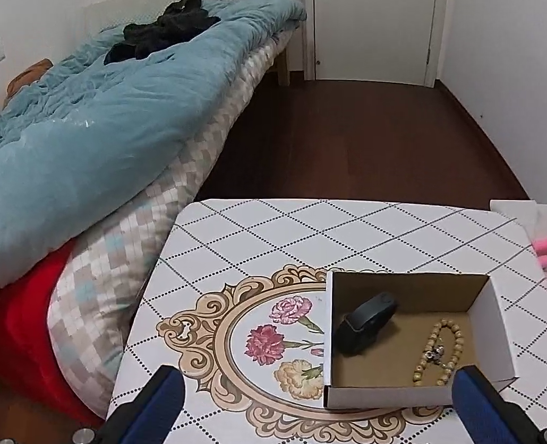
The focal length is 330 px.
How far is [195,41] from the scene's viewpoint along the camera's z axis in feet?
2.992

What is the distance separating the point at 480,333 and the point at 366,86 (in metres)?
2.049

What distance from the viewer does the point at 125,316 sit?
41.2 cm

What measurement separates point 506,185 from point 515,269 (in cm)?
106.0

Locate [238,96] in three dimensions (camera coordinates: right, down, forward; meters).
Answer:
(-0.110, -0.369, 0.905)

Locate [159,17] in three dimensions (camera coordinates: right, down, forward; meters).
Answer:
(-0.559, -0.974, 1.248)

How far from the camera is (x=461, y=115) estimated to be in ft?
5.280

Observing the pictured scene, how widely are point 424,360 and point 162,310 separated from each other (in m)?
0.306

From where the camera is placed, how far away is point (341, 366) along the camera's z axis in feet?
0.974

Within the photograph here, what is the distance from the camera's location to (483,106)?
1335 millimetres

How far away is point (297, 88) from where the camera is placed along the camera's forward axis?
6.633 ft

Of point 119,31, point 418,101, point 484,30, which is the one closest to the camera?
point 484,30

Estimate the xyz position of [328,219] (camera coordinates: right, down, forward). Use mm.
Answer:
(77, -3, 456)

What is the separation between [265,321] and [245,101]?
75.9 centimetres

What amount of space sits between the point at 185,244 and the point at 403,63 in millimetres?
2103

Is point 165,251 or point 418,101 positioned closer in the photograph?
point 165,251

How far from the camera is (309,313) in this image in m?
0.349

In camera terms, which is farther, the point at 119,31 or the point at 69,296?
the point at 119,31

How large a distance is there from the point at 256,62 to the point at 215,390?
1130 mm

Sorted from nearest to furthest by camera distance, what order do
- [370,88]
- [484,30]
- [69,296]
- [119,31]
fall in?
[69,296] → [484,30] → [119,31] → [370,88]

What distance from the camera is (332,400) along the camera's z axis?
0.817 ft

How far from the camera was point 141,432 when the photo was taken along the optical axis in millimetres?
72

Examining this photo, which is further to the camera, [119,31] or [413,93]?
[413,93]
